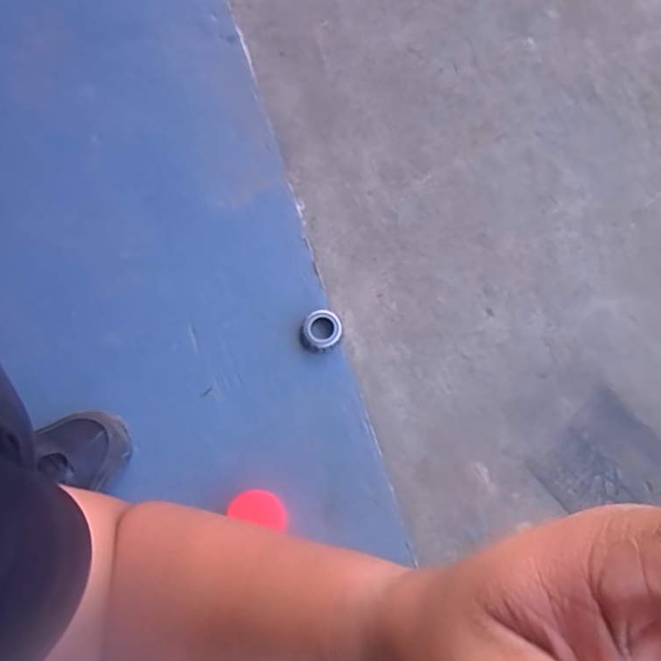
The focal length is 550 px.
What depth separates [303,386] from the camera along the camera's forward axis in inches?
27.17

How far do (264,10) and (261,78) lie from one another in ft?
0.415

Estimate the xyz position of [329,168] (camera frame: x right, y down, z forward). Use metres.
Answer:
(-0.002, -0.230, 0.786)

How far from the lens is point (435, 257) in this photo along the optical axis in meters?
0.753

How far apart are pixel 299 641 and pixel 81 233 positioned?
685 millimetres

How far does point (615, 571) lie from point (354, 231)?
669 mm

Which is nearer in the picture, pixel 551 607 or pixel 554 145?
pixel 551 607

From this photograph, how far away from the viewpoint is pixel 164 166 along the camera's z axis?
0.779 metres

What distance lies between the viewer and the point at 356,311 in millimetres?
725

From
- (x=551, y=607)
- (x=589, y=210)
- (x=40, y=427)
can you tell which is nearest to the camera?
(x=551, y=607)

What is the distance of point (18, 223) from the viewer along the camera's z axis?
740 mm

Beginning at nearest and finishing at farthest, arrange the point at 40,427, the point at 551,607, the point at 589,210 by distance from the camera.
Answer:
the point at 551,607, the point at 40,427, the point at 589,210

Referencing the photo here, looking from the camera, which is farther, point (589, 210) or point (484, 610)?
point (589, 210)

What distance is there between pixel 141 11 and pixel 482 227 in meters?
0.641

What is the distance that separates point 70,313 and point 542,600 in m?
0.700

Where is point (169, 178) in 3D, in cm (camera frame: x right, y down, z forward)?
(-22.7, -21.4, 77.3)

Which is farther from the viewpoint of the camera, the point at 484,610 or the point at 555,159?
the point at 555,159

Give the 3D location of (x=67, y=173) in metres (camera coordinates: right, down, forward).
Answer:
(-0.369, -0.220, 0.768)

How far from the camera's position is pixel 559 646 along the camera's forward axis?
12.3 cm

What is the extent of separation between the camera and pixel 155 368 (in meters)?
0.686

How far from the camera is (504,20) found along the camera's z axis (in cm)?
87.0

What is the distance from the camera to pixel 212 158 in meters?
0.783

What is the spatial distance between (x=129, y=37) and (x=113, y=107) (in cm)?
14.6
